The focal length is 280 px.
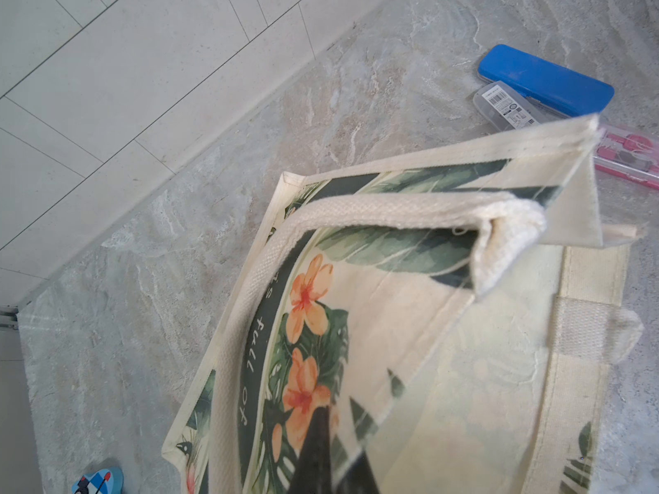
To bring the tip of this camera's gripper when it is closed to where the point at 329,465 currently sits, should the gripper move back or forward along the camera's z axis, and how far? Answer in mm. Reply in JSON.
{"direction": "back", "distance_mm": 27}

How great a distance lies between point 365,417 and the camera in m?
0.07

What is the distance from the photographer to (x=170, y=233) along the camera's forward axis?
458mm

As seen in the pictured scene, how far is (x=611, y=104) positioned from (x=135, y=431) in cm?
72.3

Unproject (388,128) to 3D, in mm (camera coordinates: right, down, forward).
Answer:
(87, -163, 412)

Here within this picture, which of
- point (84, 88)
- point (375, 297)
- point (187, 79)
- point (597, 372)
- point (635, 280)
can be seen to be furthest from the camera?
point (187, 79)

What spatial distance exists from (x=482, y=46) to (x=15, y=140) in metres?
0.66

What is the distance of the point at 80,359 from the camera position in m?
0.42

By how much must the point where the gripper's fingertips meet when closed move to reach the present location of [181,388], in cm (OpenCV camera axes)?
(-19.9, 12.3, 27.3)

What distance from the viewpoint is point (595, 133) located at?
8.8 centimetres

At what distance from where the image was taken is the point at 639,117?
12.90 inches

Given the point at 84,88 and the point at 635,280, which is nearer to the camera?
the point at 635,280

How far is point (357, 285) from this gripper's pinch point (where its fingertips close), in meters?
0.04

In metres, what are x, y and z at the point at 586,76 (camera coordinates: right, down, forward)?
(0.322, -0.199, 0.346)

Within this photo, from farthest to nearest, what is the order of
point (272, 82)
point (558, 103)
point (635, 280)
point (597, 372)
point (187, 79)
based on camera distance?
point (272, 82) > point (187, 79) > point (558, 103) > point (635, 280) > point (597, 372)

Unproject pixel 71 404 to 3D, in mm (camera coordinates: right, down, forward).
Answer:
(-377, 216, 403)

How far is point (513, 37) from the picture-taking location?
1.336 feet

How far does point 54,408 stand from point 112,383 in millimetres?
104

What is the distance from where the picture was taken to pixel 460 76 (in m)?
0.41

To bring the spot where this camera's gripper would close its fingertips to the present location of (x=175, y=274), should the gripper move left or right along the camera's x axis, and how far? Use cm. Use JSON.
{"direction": "left", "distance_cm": 23.7}

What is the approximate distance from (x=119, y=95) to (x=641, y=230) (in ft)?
2.16

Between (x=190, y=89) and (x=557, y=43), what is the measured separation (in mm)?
539

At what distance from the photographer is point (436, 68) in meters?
0.42

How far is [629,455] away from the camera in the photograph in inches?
9.32

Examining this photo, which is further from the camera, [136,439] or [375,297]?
[136,439]

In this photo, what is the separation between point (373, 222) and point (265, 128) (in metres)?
0.43

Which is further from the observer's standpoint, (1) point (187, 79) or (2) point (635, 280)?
(1) point (187, 79)
